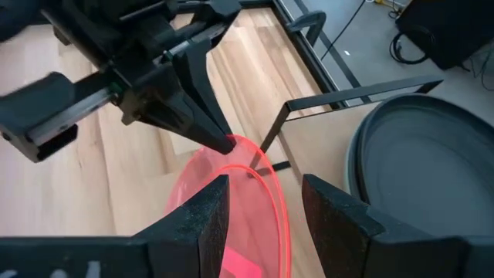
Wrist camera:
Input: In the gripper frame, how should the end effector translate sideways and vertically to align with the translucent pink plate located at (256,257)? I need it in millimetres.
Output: Left 4 mm, down 60 mm.
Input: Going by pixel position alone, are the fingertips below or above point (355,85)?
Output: Below.
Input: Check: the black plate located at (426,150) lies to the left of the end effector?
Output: No.
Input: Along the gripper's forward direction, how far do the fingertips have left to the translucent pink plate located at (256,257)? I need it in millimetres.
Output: 18 mm.
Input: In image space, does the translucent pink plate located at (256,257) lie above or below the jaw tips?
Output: Below.
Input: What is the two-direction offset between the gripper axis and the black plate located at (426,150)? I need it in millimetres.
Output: Right 167 mm, down 39 mm.
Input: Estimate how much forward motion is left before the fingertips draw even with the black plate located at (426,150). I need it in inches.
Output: 5.1 in.
